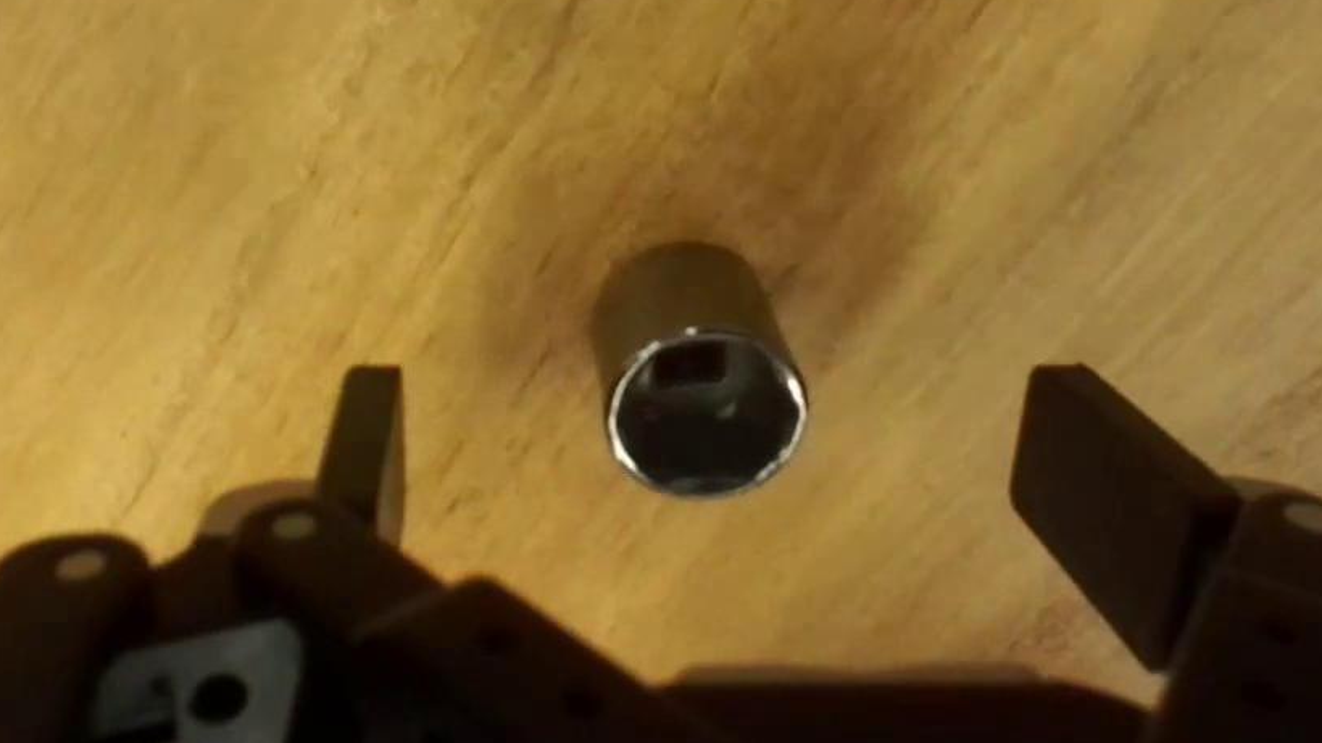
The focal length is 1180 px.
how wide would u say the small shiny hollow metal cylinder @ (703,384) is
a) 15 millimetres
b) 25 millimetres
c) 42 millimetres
b) 25 millimetres
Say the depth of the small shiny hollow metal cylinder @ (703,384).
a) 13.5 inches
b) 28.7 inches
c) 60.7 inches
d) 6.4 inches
d) 6.4 inches
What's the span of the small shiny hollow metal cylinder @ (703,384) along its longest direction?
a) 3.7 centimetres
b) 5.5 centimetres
a) 3.7 centimetres
